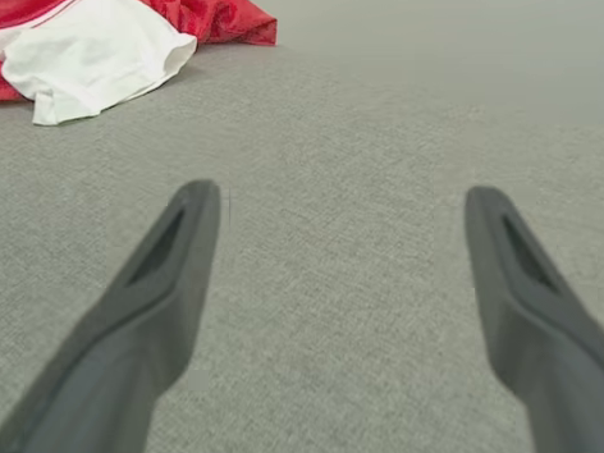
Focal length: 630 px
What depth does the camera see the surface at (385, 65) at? 78.4 cm, roughly.
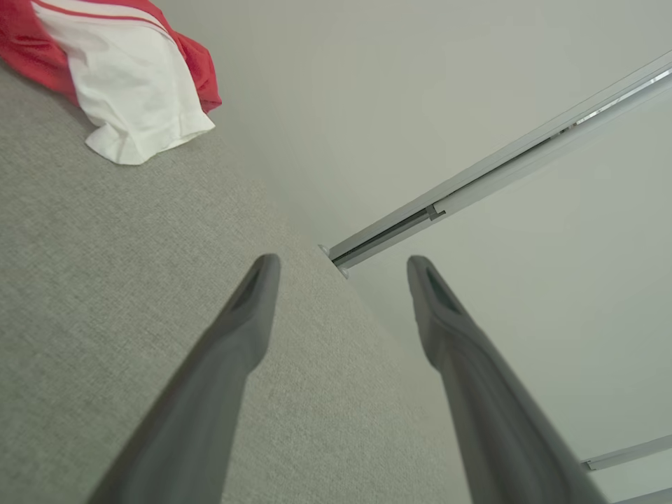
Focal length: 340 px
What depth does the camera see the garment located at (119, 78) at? 22.9 cm, roughly.
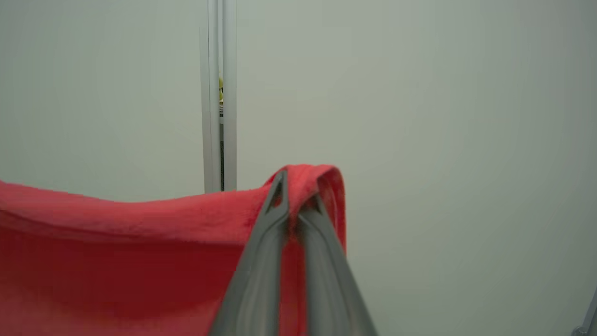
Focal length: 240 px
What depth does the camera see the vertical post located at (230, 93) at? 53.0 cm, roughly.
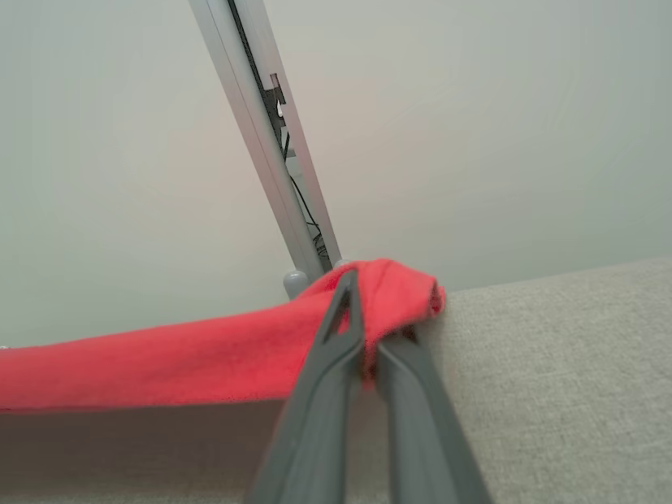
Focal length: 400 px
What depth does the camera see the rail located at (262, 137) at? 51.3 cm, roughly.
